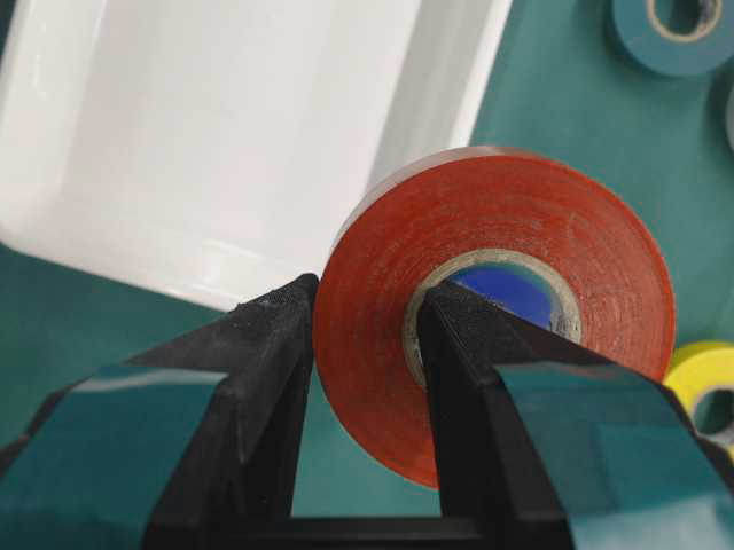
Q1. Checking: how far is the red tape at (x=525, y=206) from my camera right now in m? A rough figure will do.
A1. About 0.14 m

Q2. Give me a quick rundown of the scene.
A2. A gripper with dark fingers is at a reddish-orange roll of tape, with one finger outside the roll and the other in its hole. A white tray sits at the upper left on a green surface. Parts of other rolls, including a blue-teal one and a yellow one, show along the right side.

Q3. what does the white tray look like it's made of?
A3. It looks like smooth, glossy plastic.

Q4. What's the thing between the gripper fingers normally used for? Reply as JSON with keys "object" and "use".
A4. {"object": "roll of tape", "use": "wrapping, sealing or insulating things such as wires"}

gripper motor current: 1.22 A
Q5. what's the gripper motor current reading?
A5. The gripper motor current reads 1.22 A.

